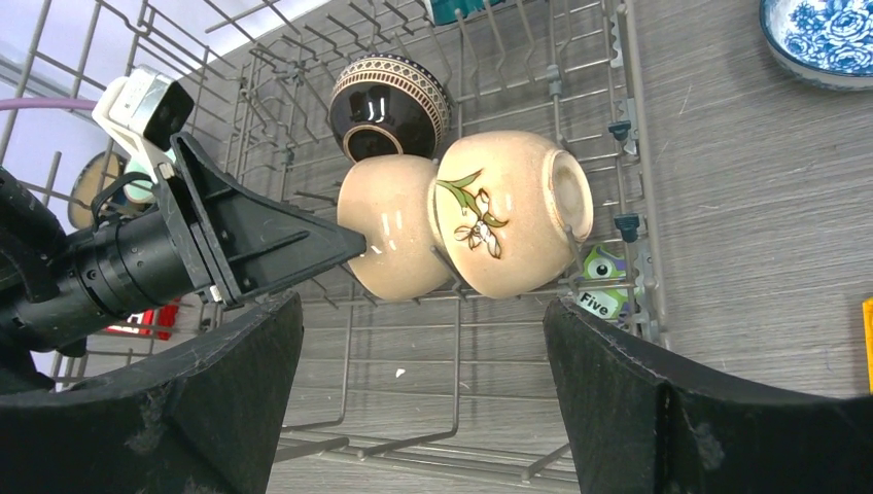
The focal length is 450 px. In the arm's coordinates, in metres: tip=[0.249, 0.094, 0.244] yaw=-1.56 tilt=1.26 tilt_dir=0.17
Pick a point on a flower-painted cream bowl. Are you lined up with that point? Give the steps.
Flower-painted cream bowl: at (514, 192)
Going straight down, the gripper lands at: (565, 367)
Gap right in the image ≈ 0.008 m (as if seen from straight overhead; perspective puts the point's pixel left of the landing spot)
Gap up in the image ≈ 0.085 m
Image right, in the arm's axes = (cos(yaw), sin(yaw)) = (cos(-1.56), sin(-1.56)) = (0.011, -1.000)
Image up, in the arm's axes = (-sin(yaw), cos(yaw)) = (1.000, 0.011)
Move = gap right × image right + gap up × image up = 0.008 × (0.011, -1.000) + 0.085 × (1.000, 0.011) = (0.085, -0.007) m
New position = tip + move = (0.249, 0.094) + (0.085, -0.007) = (0.334, 0.087) m
Distance to move = √(0.085² + (-0.007)²) = 0.085 m
Lined up (within 0.02 m)? 0.085 ≥ 0.02, so no
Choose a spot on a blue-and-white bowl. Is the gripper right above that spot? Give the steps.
Blue-and-white bowl: at (816, 30)
Going straight down, the gripper lands at: (565, 367)
Gap right in the image ≈ 0.205 m
Gap up in the image ≈ 0.224 m
Image right, in the arm's axes = (cos(yaw), sin(yaw)) = (cos(-1.56), sin(-1.56)) = (0.011, -1.000)
Image up, in the arm's axes = (-sin(yaw), cos(yaw)) = (1.000, 0.011)
Move = gap right × image right + gap up × image up = 0.205 × (0.011, -1.000) + 0.224 × (1.000, 0.011) = (0.226, -0.203) m
New position = tip + move = (0.249, 0.094) + (0.226, -0.203) = (0.475, -0.109) m
Distance to move = √(0.226² + (-0.203)²) = 0.304 m
Lined up (within 0.02 m)? 0.304 ≥ 0.02, so no
